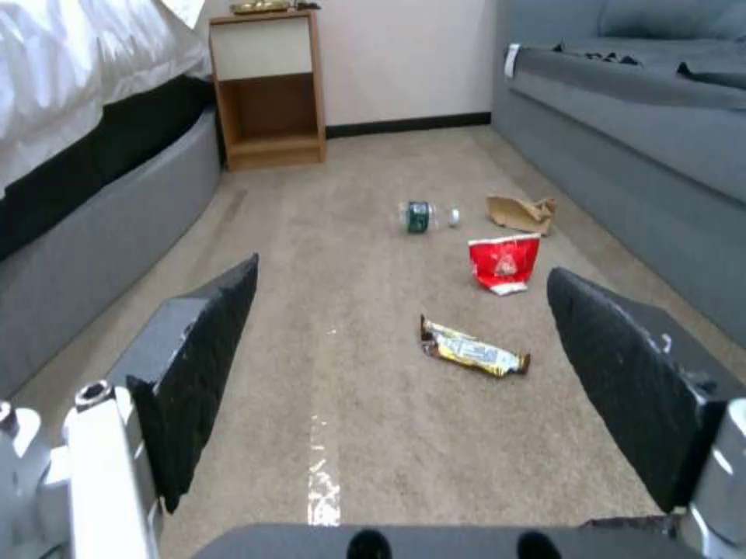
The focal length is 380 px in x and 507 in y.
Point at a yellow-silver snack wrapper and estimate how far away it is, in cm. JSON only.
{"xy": [475, 354], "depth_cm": 67.1}
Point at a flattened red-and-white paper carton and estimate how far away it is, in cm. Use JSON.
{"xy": [503, 263], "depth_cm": 83.4}
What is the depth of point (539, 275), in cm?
87.4
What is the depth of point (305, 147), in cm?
157.3
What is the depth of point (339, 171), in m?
1.499
